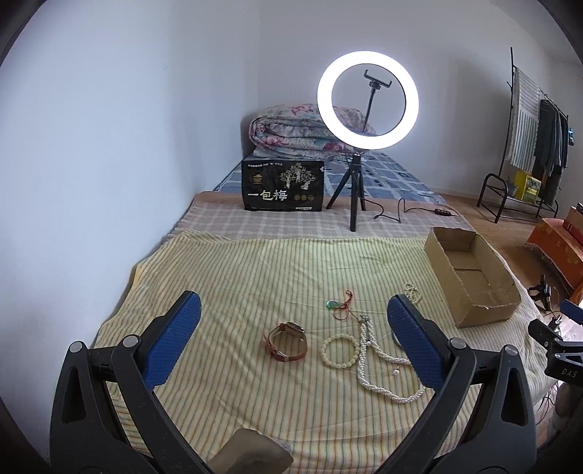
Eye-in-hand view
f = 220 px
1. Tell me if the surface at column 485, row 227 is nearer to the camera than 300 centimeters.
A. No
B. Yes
B
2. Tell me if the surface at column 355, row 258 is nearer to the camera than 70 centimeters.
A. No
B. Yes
B
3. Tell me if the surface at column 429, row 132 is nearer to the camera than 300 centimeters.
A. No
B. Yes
B
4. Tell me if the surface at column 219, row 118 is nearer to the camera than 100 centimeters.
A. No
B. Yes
B
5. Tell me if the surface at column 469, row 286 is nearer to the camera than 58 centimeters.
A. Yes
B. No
A
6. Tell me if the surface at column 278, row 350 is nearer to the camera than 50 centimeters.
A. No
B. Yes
B
